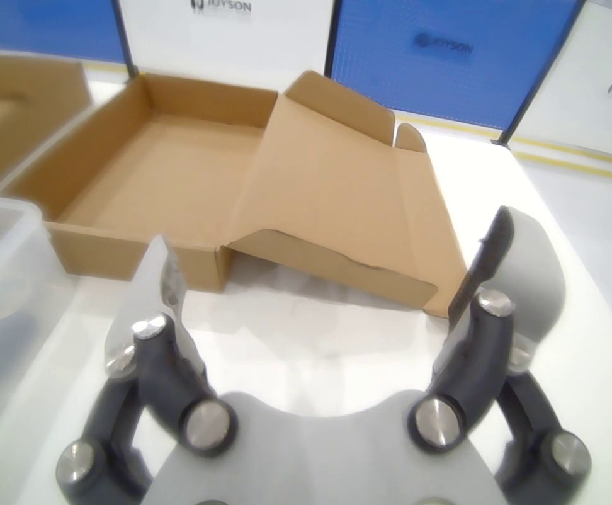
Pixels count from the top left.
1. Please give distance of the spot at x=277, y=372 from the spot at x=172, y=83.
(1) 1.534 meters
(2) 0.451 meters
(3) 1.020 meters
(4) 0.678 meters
(2)
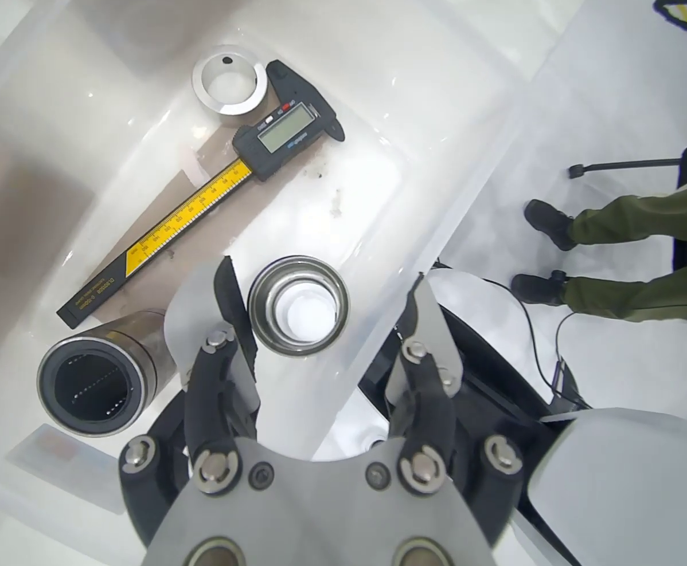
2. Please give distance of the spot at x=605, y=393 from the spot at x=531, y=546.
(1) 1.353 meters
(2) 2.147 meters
(1)
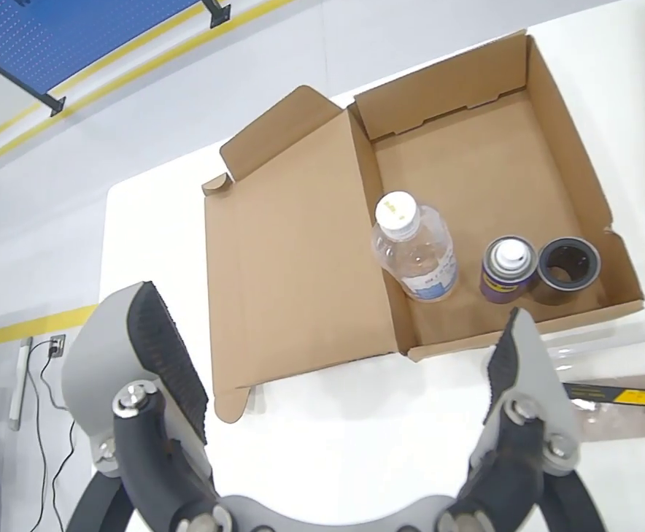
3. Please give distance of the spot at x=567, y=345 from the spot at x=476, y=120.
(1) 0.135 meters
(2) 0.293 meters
(2)
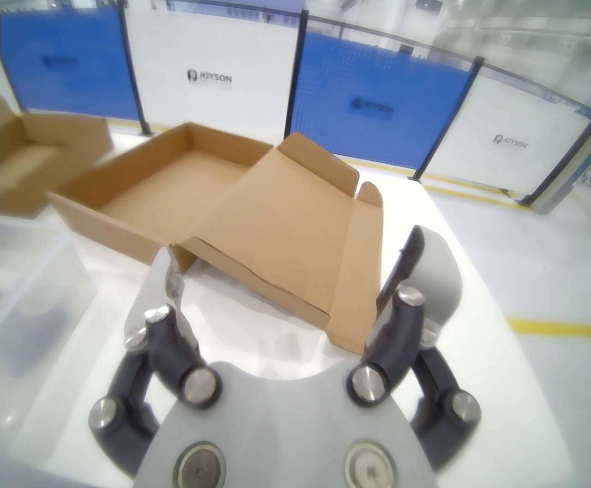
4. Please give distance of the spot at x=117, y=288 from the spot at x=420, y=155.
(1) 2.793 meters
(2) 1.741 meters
(1)
